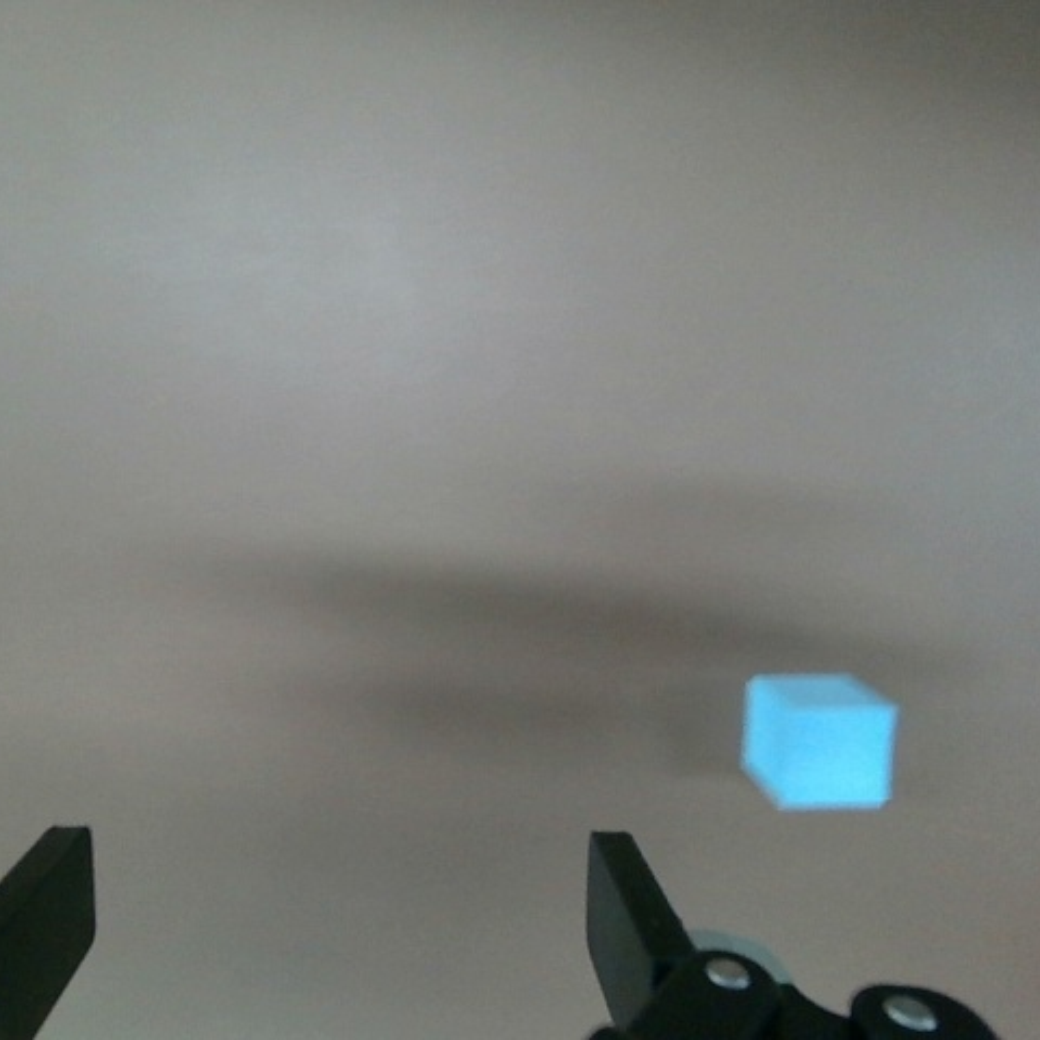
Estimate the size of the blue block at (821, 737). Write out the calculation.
Real span ≈ 8.3 cm
Opposite edges: (821, 674), (821, 809)
Span in the image = 809 - 674 = 135 px
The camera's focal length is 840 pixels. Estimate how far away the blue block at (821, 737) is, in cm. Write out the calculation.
Depth = focal length · real span / span in the image = 840 · 8.3 / 135 = 51.6 cm
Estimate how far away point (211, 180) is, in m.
0.489
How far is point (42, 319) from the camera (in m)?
0.506
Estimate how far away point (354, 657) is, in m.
0.545
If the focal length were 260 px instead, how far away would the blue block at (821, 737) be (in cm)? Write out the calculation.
Depth = focal length · real span / span in the image = 260 · 8.3 / 135 = 16.0 cm
